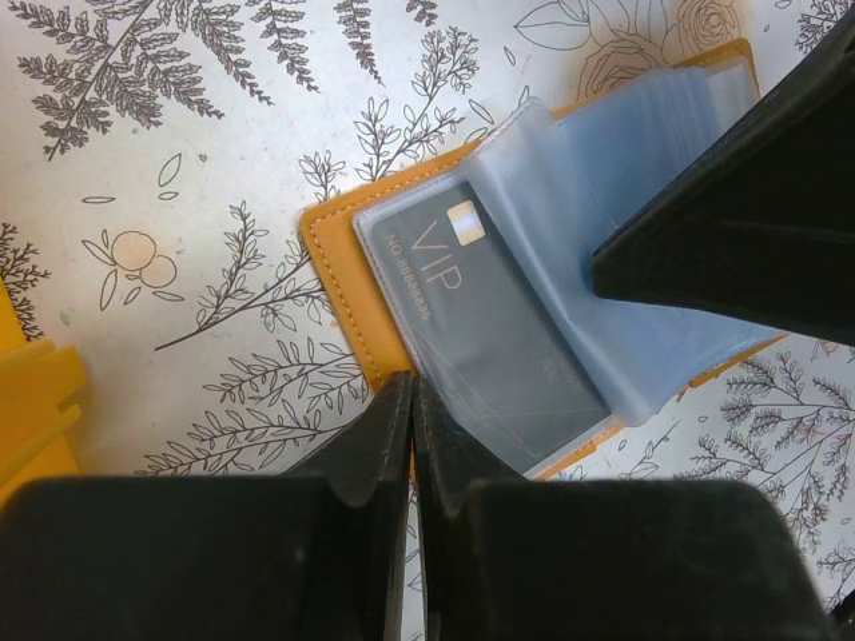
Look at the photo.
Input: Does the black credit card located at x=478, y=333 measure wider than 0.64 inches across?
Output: yes
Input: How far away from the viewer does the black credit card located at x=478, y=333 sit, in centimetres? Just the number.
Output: 15.2
